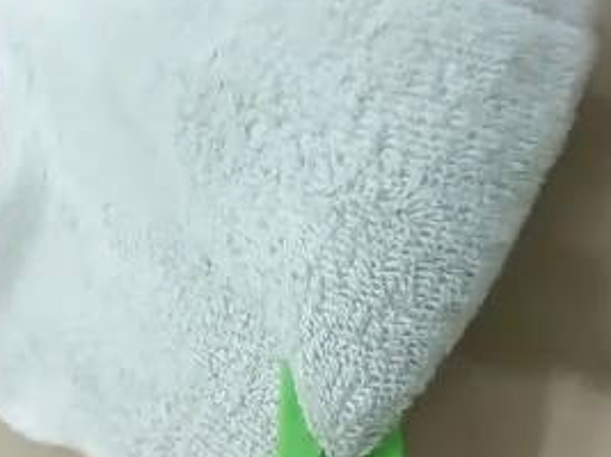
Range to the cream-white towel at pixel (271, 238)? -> 15 cm
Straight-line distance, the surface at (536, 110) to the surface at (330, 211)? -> 4 cm
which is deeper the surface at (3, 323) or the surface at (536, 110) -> The surface at (3, 323)
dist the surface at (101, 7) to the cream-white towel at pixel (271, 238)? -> 8 cm
